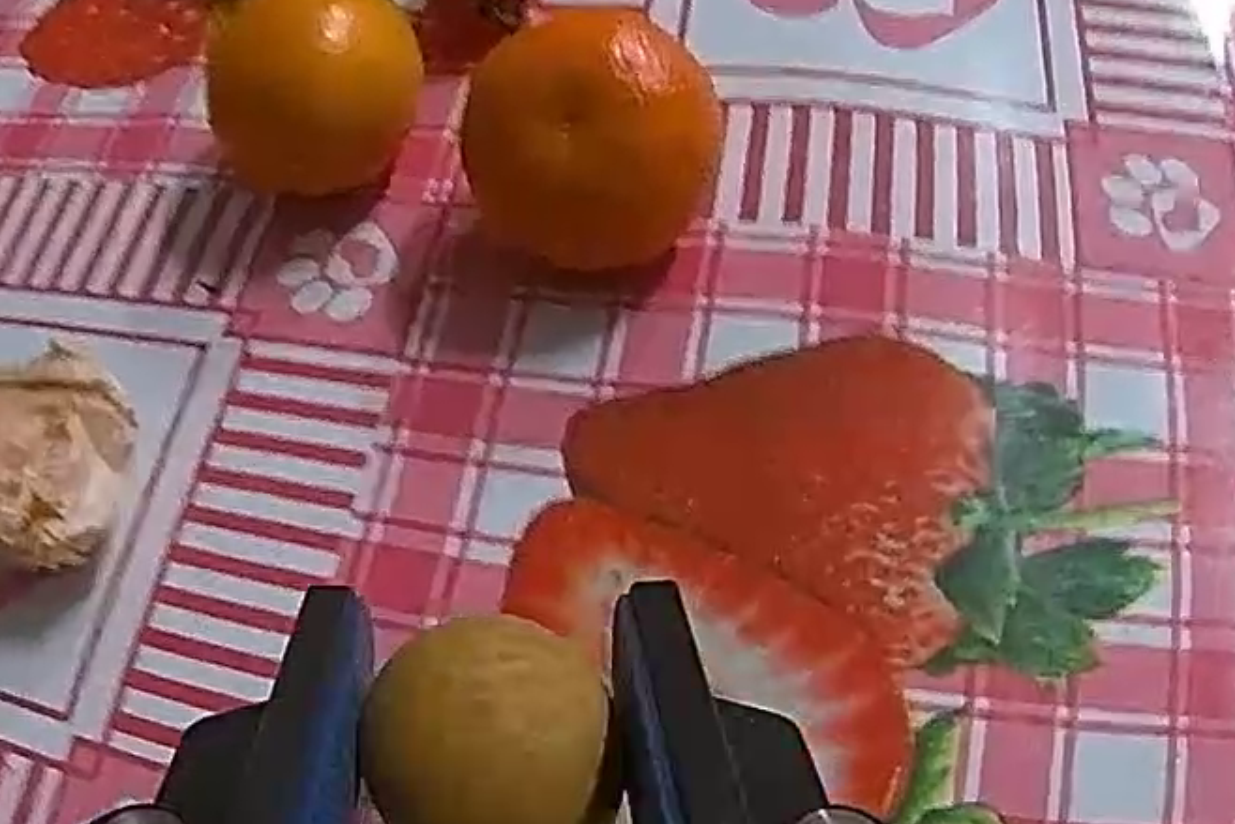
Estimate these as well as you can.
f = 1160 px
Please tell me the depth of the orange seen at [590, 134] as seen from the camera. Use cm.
14.7 centimetres.
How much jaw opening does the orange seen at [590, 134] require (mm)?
35 millimetres.
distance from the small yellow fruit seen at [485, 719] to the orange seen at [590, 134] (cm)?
7.8 centimetres.
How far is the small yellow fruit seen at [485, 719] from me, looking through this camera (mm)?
98 millimetres.
